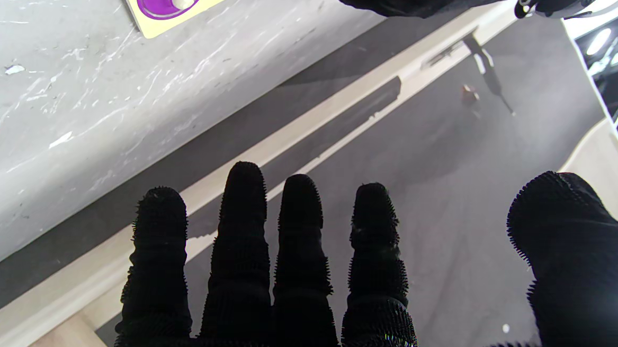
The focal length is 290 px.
What's the distance from my viewpoint to the spot at pixel (x=608, y=75)?
(A) 115.4 cm
(B) 321.4 cm
(C) 192.6 cm
(D) 536.5 cm
Answer: B
Estimate how far from the lens the spot at pixel (x=118, y=2) is.
(A) 15.5 cm
(B) 31.2 cm
(C) 7.7 cm
Answer: A
How far away from the viewer does the spot at pixel (x=488, y=255) sit?
(A) 47.6 cm
(B) 72.3 cm
(C) 110.0 cm
Answer: B
From where the camera is, is the spot at pixel (x=114, y=223) the more distant one compared to the spot at pixel (x=564, y=60)?
(A) No
(B) Yes
Answer: A
Pick the nearer of the spot at pixel (x=448, y=76) and the spot at pixel (x=34, y=30).
(A) the spot at pixel (x=448, y=76)
(B) the spot at pixel (x=34, y=30)
Answer: B
